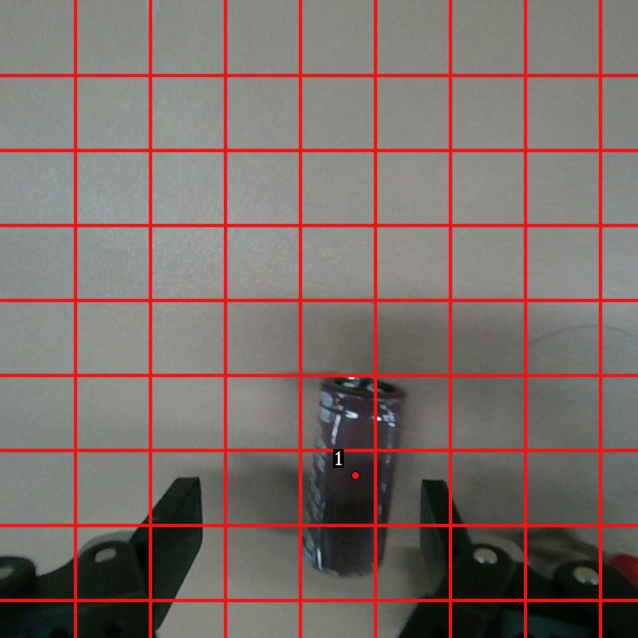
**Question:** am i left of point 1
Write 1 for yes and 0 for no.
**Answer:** 1

